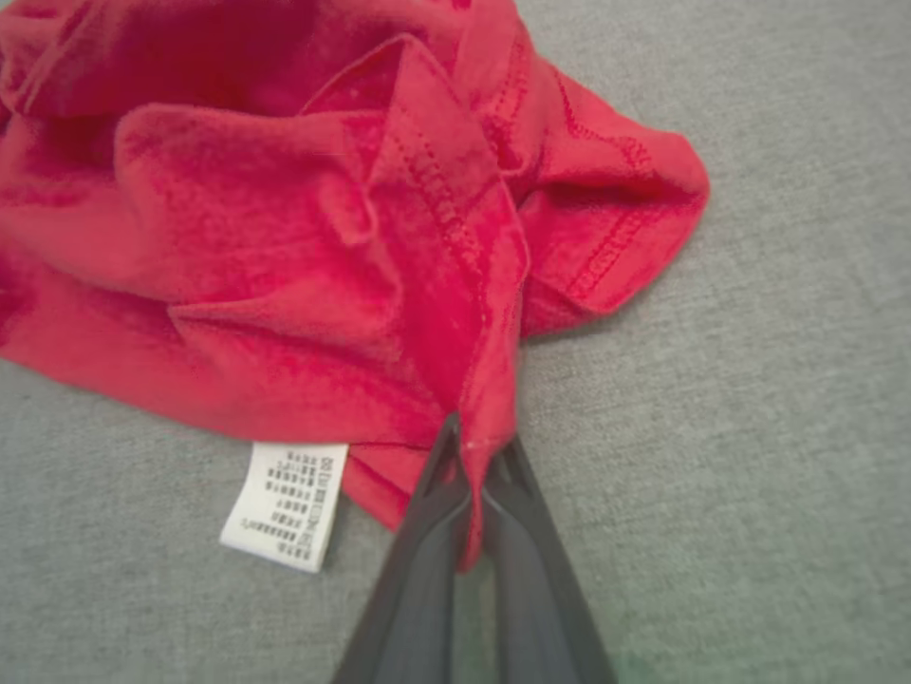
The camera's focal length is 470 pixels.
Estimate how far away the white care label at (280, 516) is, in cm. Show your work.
Physical size ~ 2.4 cm
Endpoints: (268, 559), (302, 444)
Size in the image = sqrt((302 - 268)**2 + (559 - 444)**2) = 120 px
Depth = focal length * physical size / size in the image = 470 * 2.4 / 120 = 9.4 cm
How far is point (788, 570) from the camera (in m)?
0.080
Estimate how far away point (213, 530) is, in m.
0.104
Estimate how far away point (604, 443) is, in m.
0.095
